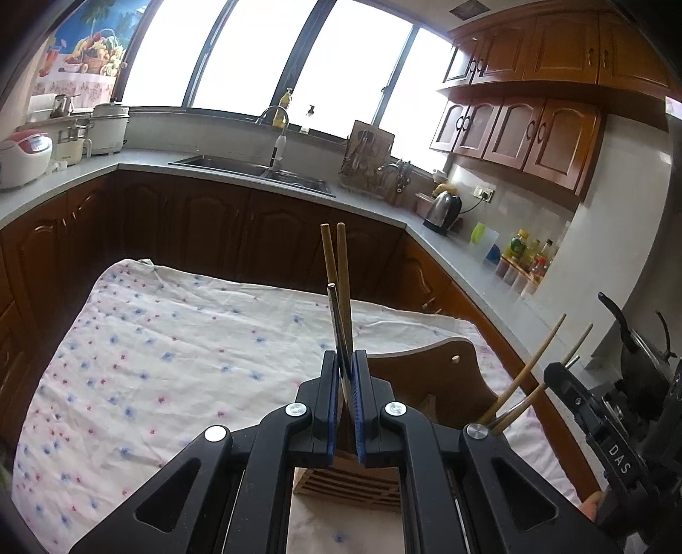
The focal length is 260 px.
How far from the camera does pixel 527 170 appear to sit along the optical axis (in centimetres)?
81.5

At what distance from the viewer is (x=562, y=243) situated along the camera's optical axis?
707mm

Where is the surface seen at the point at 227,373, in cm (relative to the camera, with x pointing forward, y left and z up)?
(28.6, 14.3, -9.9)

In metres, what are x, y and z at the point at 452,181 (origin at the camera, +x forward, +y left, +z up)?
(1.776, -0.819, 0.844)

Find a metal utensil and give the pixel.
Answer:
(337, 324)

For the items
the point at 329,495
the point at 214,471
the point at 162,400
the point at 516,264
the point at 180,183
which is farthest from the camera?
the point at 516,264

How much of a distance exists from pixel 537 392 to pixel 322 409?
0.19 meters

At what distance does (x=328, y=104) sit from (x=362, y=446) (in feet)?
6.19

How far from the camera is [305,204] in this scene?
107.9 centimetres

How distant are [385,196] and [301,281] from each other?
2.442 feet

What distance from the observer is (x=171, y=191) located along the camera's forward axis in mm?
902

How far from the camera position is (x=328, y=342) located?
0.39m

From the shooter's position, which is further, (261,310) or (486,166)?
(486,166)

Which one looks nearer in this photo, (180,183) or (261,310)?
(261,310)

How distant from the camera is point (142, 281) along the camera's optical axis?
342mm

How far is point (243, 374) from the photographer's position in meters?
0.29

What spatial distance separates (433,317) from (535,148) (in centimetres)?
91.6

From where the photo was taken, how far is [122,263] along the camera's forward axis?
13.22 inches
